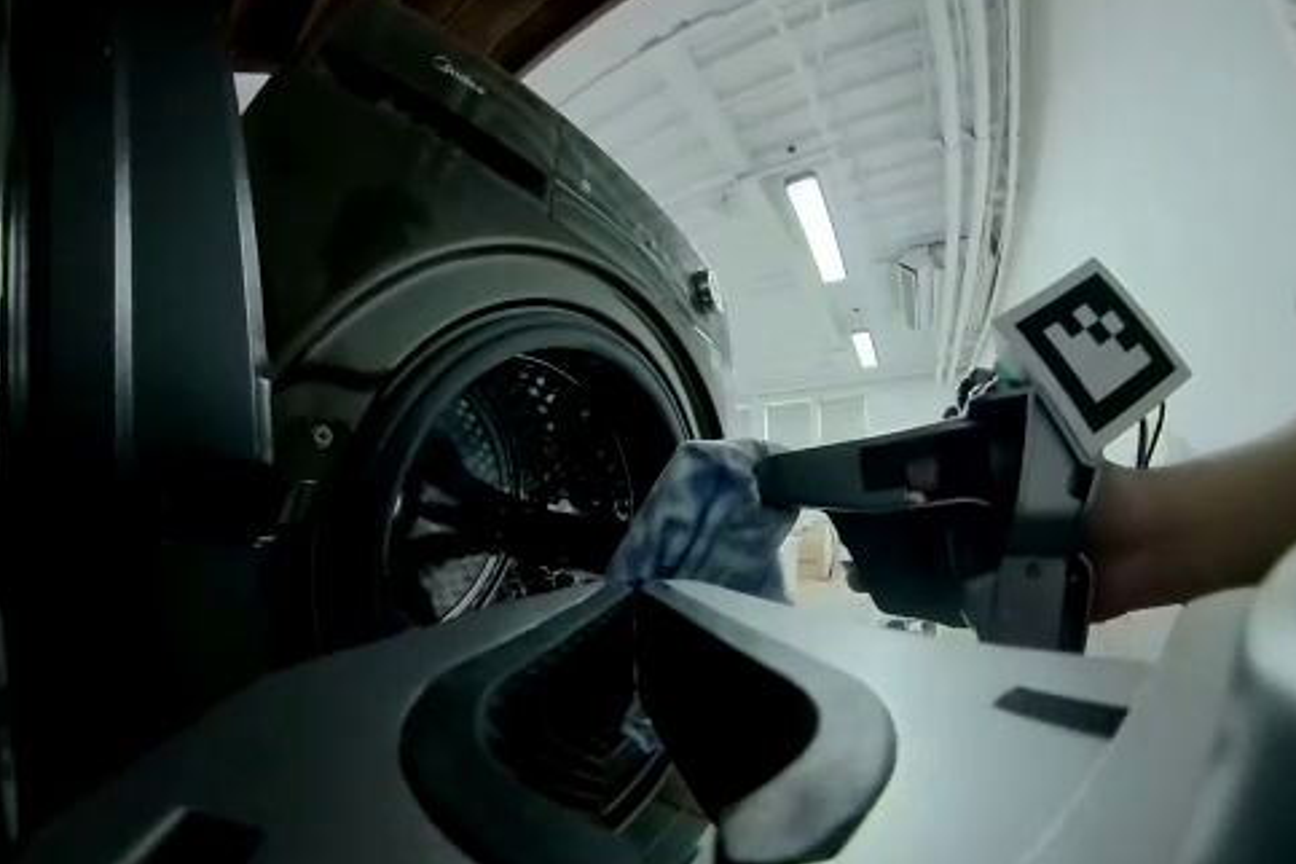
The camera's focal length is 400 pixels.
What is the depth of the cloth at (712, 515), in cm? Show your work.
True size ≈ 7.8 cm
Edge pixels: (640, 508), (792, 523)
Size in pixels = sqrt((792 - 640)^2 + (523 - 508)^2) = 153 px
Depth = focal length * true size / size in pixels = 400 * 7.8 / 153 = 20.4 cm
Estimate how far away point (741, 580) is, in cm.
19.0
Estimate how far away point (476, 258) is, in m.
0.239
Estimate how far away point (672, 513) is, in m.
0.198
